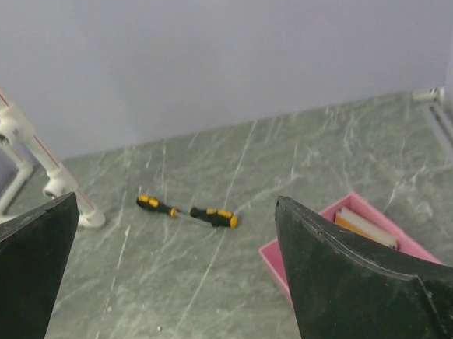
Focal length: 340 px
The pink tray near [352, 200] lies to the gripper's right.
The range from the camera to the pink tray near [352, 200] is 50 cm.
